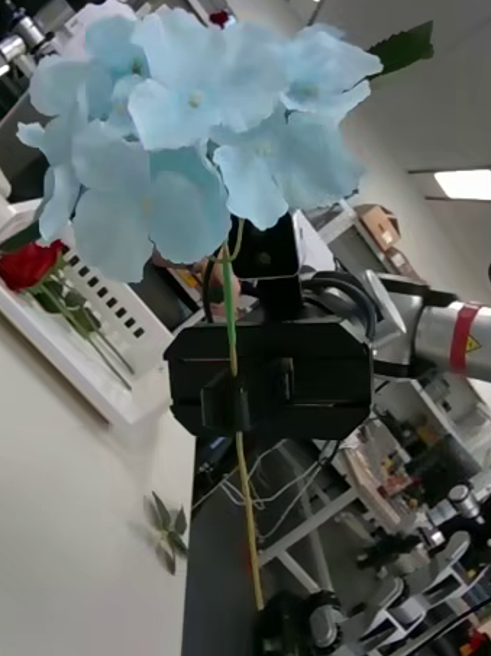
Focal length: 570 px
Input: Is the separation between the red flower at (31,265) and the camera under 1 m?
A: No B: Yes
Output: B
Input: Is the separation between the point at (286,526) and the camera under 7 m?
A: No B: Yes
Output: B
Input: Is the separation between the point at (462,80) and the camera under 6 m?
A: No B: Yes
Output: B
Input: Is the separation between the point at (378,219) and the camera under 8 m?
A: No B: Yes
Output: B
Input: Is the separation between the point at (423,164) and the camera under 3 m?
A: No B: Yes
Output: A
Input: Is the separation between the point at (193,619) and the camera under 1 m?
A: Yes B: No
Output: B
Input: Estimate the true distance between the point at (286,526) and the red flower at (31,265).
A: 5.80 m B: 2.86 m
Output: B
